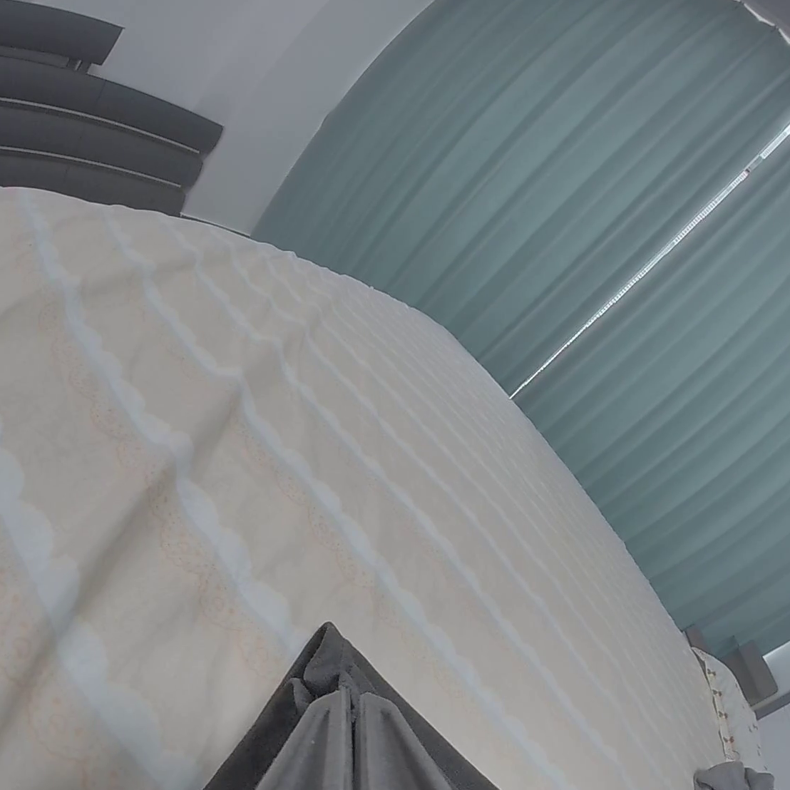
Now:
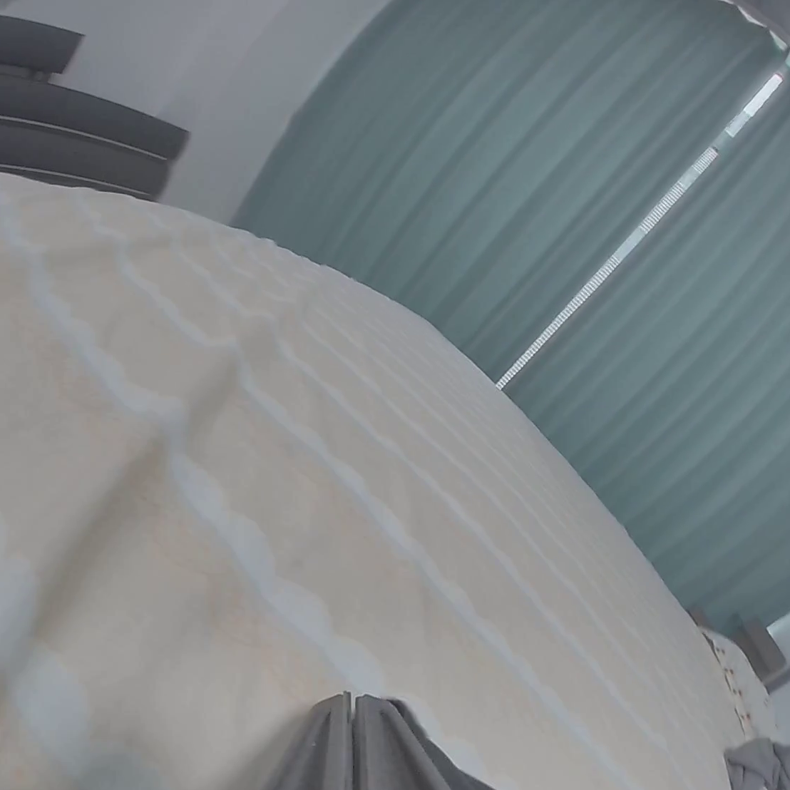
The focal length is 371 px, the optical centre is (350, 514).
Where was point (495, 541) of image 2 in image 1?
[462, 557]
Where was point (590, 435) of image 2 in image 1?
[600, 451]
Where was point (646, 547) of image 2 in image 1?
[648, 566]
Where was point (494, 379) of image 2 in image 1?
[508, 389]
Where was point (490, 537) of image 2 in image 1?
[457, 553]
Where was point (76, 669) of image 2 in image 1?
[103, 635]
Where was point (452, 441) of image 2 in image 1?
[440, 460]
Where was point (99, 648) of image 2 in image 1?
[119, 622]
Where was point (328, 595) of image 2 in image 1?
[292, 596]
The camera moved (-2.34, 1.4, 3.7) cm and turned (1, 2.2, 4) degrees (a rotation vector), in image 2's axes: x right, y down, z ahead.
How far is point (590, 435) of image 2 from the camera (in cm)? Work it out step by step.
Same point in image 1: (600, 451)
Lens distortion: too large to triangulate
Estimated depth ≈ 126.0 cm
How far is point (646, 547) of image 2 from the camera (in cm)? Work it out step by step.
Same point in image 1: (648, 566)
Lens distortion: too large to triangulate
Estimated depth ≈ 128.0 cm
